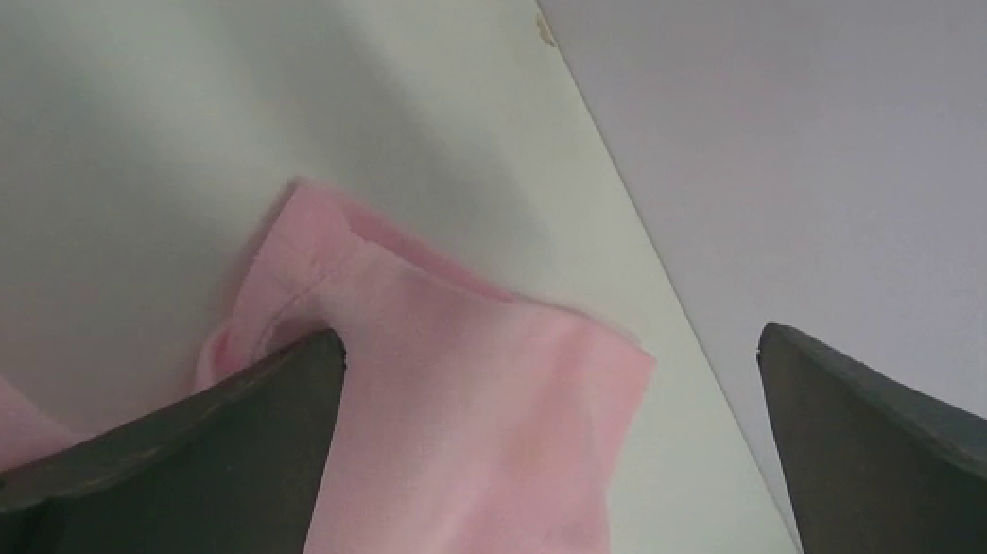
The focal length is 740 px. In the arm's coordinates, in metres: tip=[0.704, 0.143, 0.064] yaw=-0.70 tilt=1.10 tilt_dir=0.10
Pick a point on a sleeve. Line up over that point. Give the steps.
Sleeve: pixel (458, 441)
Going straight down, the gripper lands at: (439, 324)
Gap right in the picture ≈ 0.005 m
Gap up in the picture ≈ -0.030 m
Picture right, in the arm's axes = (cos(yaw), sin(yaw)) = (cos(-0.70), sin(-0.70)) = (0.765, -0.644)
Picture up, in the arm's axes = (-sin(yaw), cos(yaw)) = (0.644, 0.765)
Move = gap right * picture right + gap up * picture up = 0.005 * (0.765, -0.644) + (-0.030) * (0.644, 0.765) = (-0.015, -0.026) m
New position = tip + move = (0.704, 0.143) + (-0.015, -0.026) = (0.689, 0.117) m
Distance to move = sqrt((-0.015)^2 + (-0.026)^2) = 0.030 m
Lined up before moving (within 0.02 m)? 0.030 >= 0.02, so no
